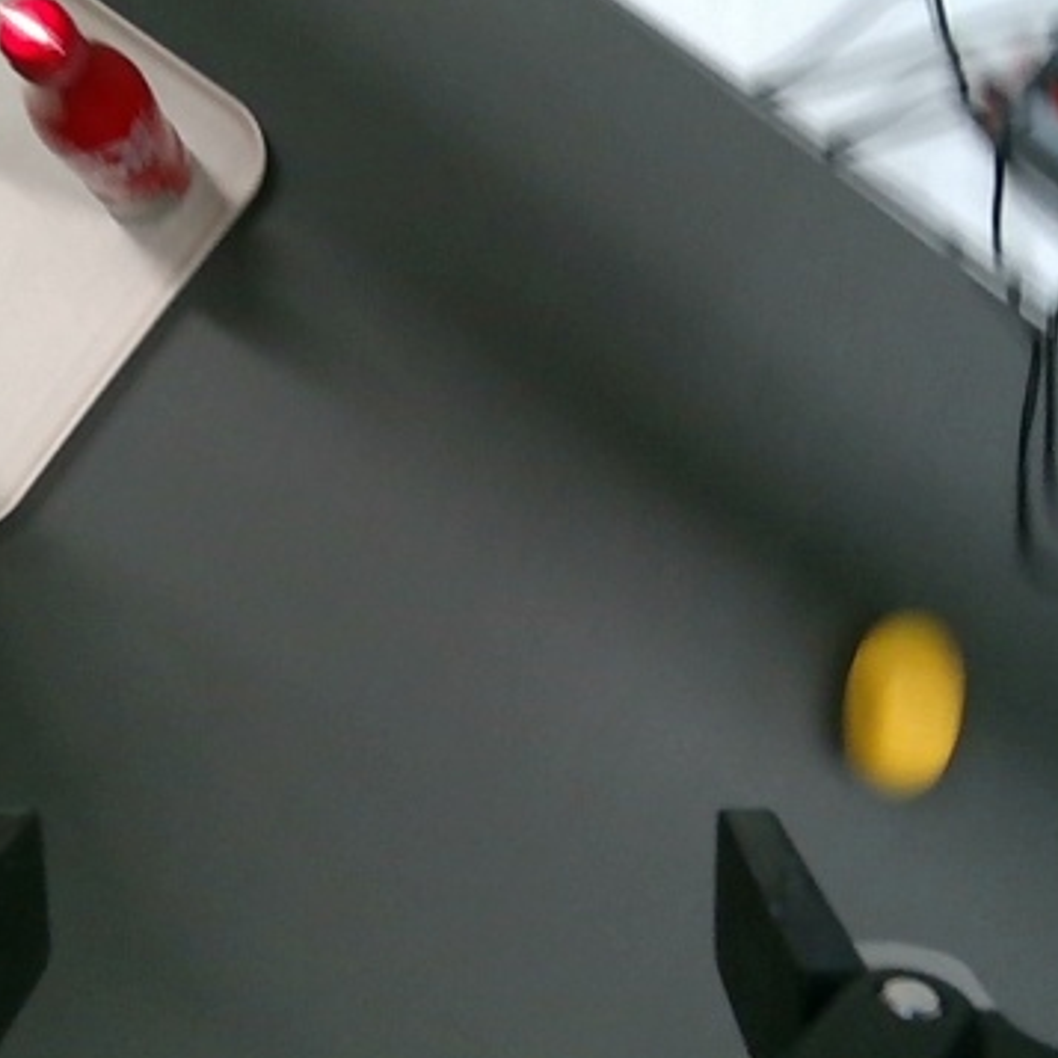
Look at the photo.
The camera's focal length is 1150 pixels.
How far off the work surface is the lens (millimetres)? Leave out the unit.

601

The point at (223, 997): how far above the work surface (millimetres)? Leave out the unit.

0

